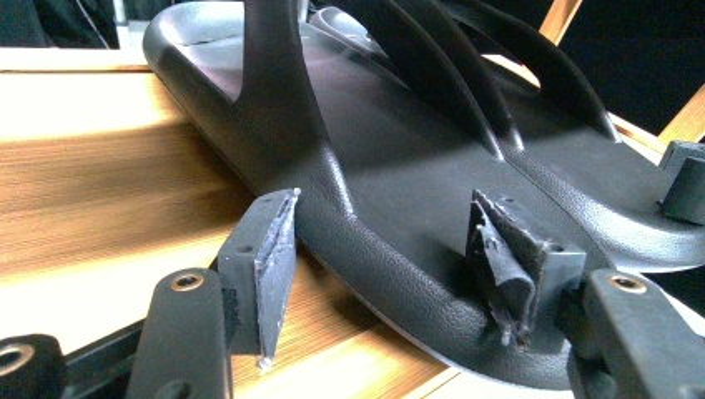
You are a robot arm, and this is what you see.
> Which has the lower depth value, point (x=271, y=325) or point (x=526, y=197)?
point (x=271, y=325)
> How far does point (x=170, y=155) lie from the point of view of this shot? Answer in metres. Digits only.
0.152
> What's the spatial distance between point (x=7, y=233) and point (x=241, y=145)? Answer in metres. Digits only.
0.074
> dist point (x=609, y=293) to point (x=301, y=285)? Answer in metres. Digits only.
0.070
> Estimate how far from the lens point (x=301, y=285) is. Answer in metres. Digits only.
0.099
